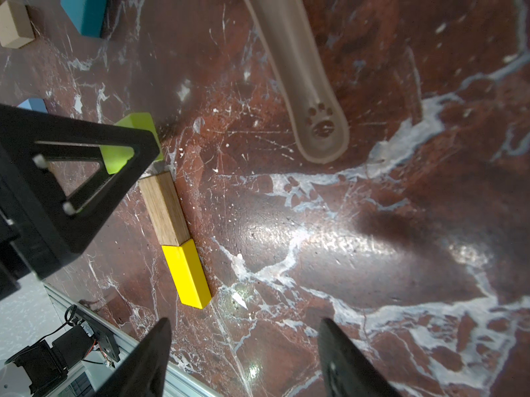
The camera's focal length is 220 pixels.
Guess how far the brown scoop is from the lens. Tell me briefly. Answer: Close to 97 mm.
Please report the up or down distance, in the wrist camera image, between the gripper's pointing line and the brown scoop. Tell me briefly. Answer: A correction of 93 mm up.
How far to the left or right of where the gripper is pointing is the brown scoop? Tell me briefly. Answer: Best guess: 20 mm right.
